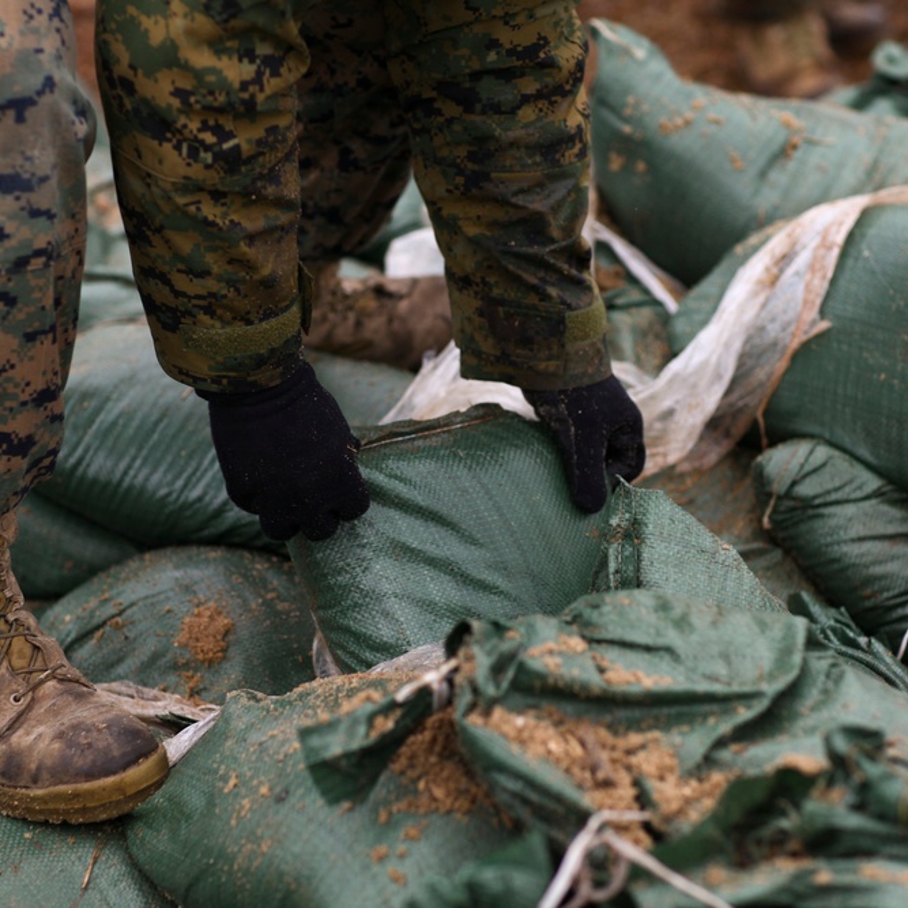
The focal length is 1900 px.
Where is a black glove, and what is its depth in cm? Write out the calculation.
Position in the image: (289, 456)
Opposite edges: (242, 392), (336, 530)
Span in pixels = √((336 − 242)² + (530 − 392)²) = 167 px
True span ≈ 13.9 cm
Depth = focal length × true span ÷ span in pixels = 1900 × 13.9 ÷ 167 = 158.1 cm
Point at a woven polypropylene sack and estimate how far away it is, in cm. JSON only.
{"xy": [748, 157], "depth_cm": 213.8}
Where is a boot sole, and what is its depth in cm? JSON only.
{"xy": [29, 799], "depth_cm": 153.4}
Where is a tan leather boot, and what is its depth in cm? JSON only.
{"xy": [2, 690], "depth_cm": 156.1}
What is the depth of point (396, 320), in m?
2.129
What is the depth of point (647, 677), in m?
1.354
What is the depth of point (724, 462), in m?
2.000
